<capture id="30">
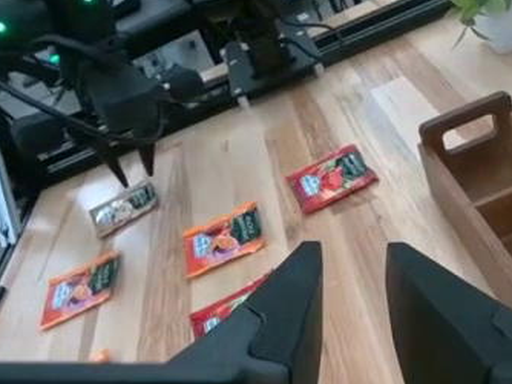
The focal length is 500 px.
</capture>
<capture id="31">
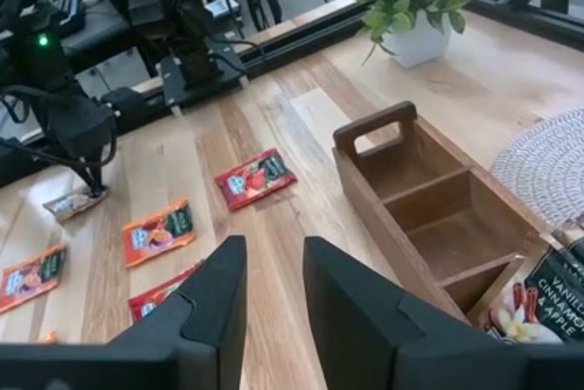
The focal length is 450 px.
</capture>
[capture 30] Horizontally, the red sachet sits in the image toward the right.
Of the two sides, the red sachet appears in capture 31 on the left.
